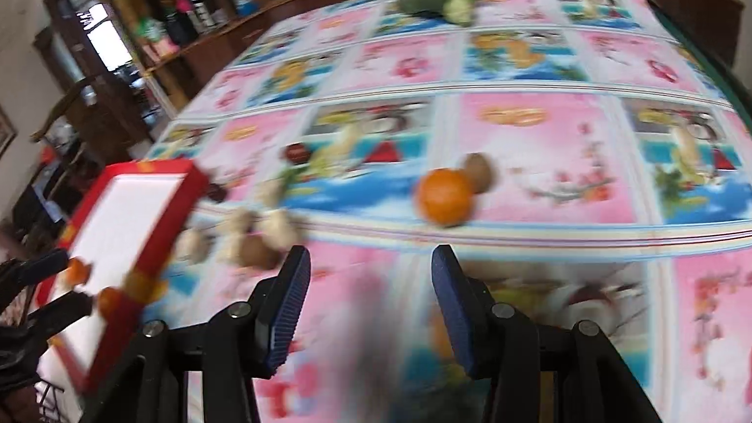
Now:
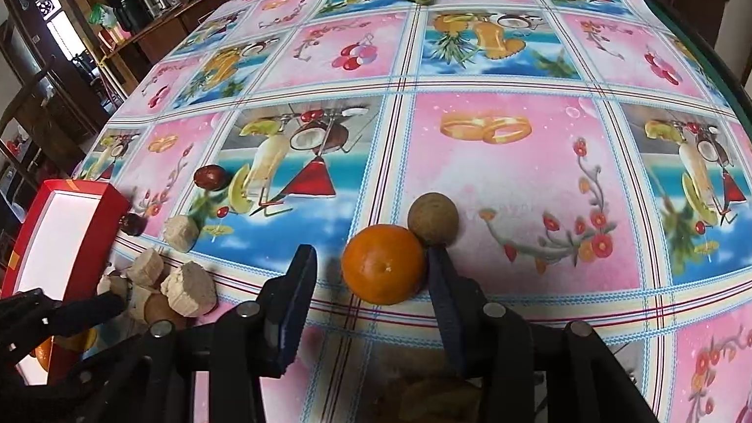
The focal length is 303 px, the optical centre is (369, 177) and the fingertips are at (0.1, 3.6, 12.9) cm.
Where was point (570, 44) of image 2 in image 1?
[583, 55]
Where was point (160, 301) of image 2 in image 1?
[254, 241]
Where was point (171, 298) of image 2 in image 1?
[265, 238]
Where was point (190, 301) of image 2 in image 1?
[283, 238]
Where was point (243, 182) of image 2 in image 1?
[325, 157]
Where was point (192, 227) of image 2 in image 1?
[279, 190]
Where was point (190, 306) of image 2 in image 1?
[283, 242]
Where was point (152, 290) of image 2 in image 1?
[244, 234]
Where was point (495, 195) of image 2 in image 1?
[521, 159]
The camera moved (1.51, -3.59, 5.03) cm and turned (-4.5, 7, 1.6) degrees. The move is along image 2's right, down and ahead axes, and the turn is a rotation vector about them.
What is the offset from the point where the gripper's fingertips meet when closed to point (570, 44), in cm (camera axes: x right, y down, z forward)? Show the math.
In image 1: (583, 55)
Lens distortion: too large to triangulate
Depth ≈ 18.9 cm
Right of the camera ≈ 16.4 cm
Down from the camera ≈ -10.8 cm
From the fingertips = (right, down, depth) − fingertips = (16.4, -10.8, 18.9) − (0.1, 3.6, 12.9) = (16.3, -14.4, 6.0) cm
Between the fingers? no
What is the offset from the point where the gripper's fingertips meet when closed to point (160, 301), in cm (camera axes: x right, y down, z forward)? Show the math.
In image 1: (254, 241)
Lens distortion: too large to triangulate
Depth ≈ 11.5 cm
Right of the camera ≈ -10.4 cm
Down from the camera ≈ 6.2 cm
From the fingertips = (right, down, depth) − fingertips = (-10.4, 6.2, 11.5) − (0.1, 3.6, 12.9) = (-10.5, 2.6, -1.4) cm
Between the fingers? no
